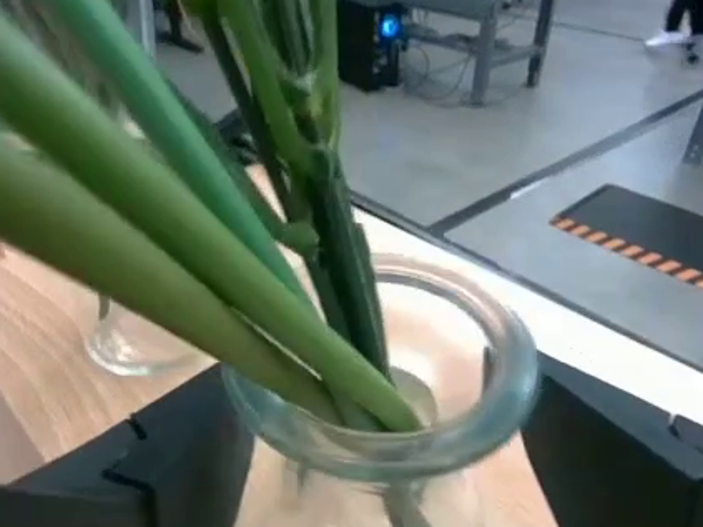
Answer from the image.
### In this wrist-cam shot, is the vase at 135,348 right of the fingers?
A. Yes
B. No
B

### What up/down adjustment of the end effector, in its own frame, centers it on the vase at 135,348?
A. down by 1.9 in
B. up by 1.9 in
A

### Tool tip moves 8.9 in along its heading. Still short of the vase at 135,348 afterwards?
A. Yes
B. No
B

